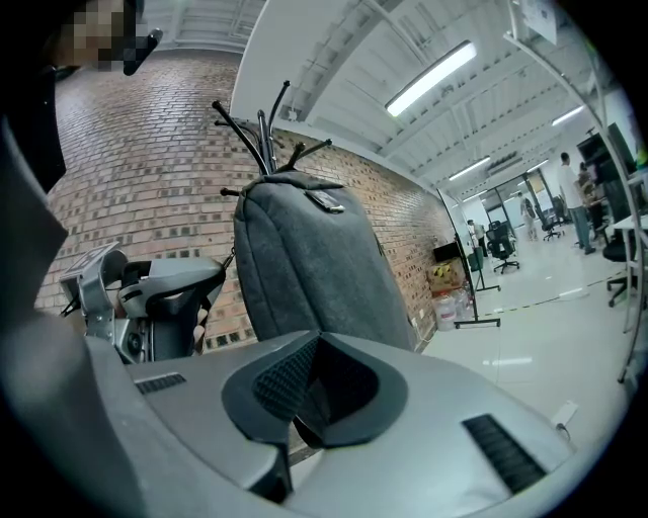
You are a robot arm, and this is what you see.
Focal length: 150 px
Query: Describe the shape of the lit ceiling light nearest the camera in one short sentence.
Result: It is a long, narrow rectangle.
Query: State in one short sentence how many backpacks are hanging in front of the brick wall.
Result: There is one backpack hanging there.
Query: How long would a straight line from the spot at pixel (330, 121) to the spot at (304, 263) be?
Result: My estimate is 2015 millimetres.
Query: What's the camera's distance to the spot at pixel (330, 121)?
Result: That's 1424 millimetres.
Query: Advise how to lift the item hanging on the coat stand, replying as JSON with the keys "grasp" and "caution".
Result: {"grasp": "Take hold of the top loop or strap and lift it up clear of the hook before pulling it away.", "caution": "Move slowly so the stand does not tip and the straps do not snag on the other hooks."}
